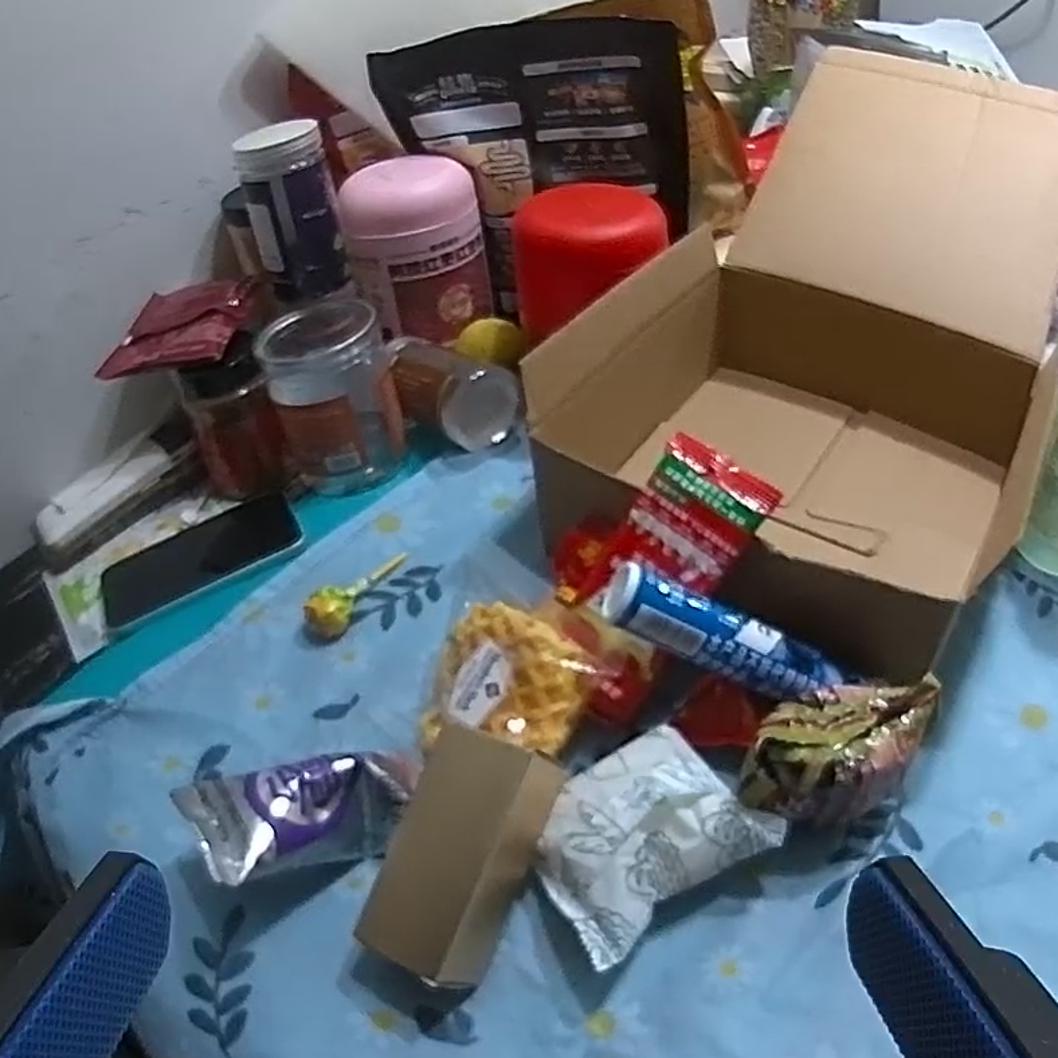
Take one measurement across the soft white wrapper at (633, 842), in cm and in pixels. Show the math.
Real size ~ 8.5 cm
Opposite edges: (552, 903), (721, 778)
Size in the image = sqrt((721 - 552)**2 + (903 - 778)**2) = 210 px
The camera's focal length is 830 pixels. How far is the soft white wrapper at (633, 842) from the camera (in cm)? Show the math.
Depth = focal length * real size / size in the image = 830 * 8.5 / 210 = 33.6 cm
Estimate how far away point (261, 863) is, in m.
0.31
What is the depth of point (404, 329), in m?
0.60
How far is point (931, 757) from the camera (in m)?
0.36
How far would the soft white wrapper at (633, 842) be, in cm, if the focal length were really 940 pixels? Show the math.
Depth = focal length * real size / size in the image = 940 * 8.5 / 210 = 38.0 cm
